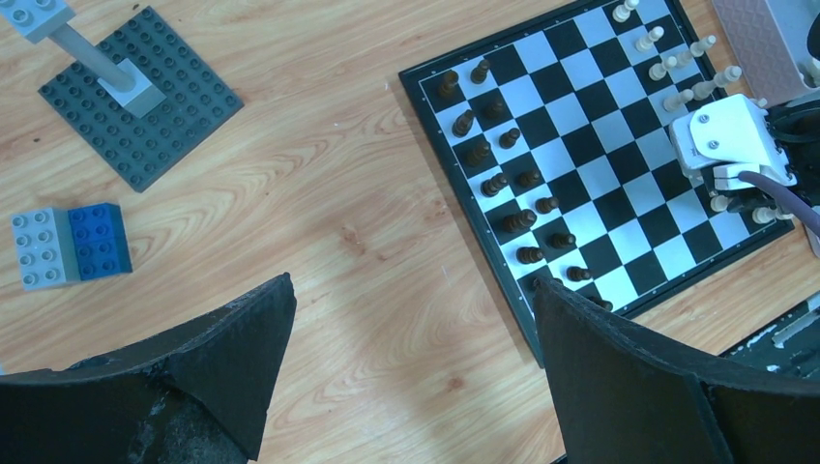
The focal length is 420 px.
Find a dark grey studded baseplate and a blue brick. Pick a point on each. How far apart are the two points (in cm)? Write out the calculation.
Dark grey studded baseplate: at (140, 145), depth ≈ 38.3 cm
Blue brick: at (95, 219), depth ≈ 36.3 cm
Offset across the image ≈ 7.5 cm
Depth offset = 38.3 − 36.3 = 2.0 cm
Distance = √(offset across the image² + depth offset²) = √(7.5² + 2.0²) = 7.8 cm
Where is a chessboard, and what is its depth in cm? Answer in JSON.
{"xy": [590, 217], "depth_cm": 41.4}
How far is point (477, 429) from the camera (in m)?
0.405
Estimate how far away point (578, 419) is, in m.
0.109
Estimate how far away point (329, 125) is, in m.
0.414
